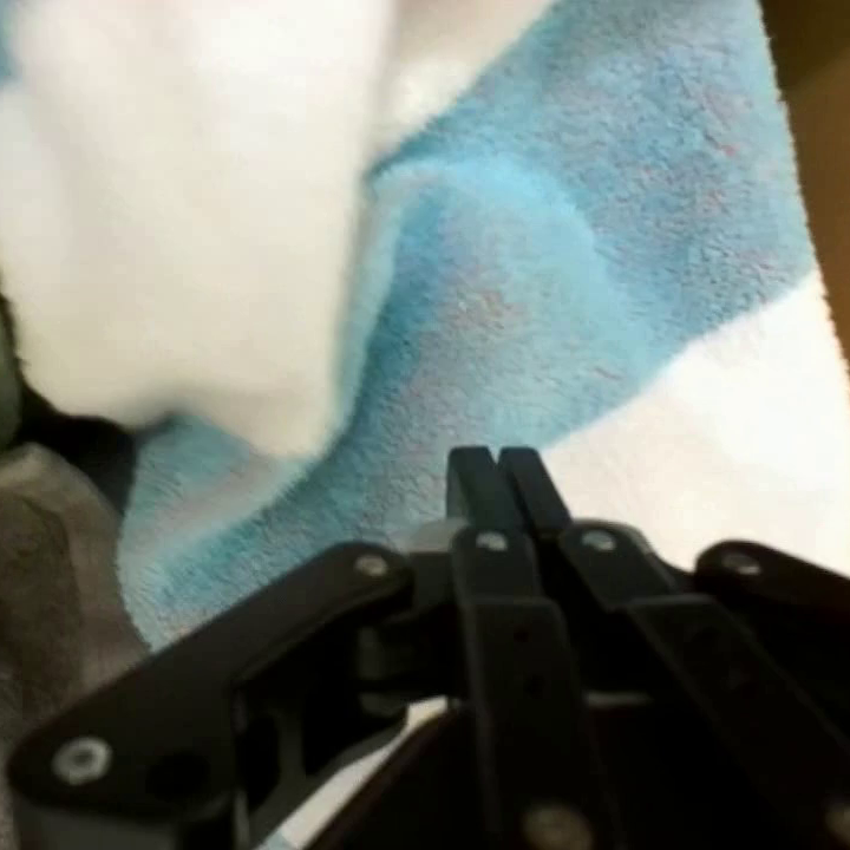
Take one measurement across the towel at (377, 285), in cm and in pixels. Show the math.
Real size ~ 20.3 cm
Endpoints: (15, 322), (810, 242)
Size in pixels = sqrt((810 - 15)**2 + (322 - 242)**2) = 799 px
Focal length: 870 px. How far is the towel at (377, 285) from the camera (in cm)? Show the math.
Depth = focal length * real size / size in pixels = 870 * 20.3 / 799 = 22.1 cm
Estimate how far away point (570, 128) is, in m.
0.232
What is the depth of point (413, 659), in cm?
12.3
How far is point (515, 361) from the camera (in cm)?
20.4
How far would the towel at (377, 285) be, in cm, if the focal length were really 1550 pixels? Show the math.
Depth = focal length * real size / size in pixels = 1550 * 20.3 / 799 = 39.4 cm
